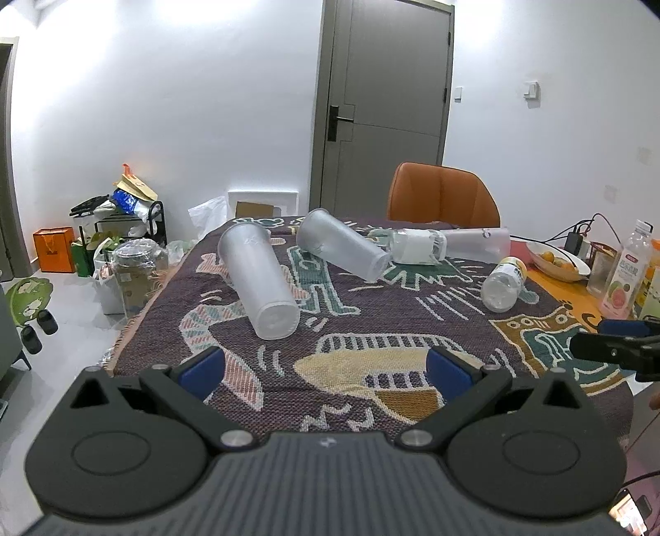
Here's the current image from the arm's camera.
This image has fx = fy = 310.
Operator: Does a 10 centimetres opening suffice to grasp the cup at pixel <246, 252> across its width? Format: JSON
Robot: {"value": true}
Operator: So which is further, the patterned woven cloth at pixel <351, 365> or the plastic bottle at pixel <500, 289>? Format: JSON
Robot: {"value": "plastic bottle"}
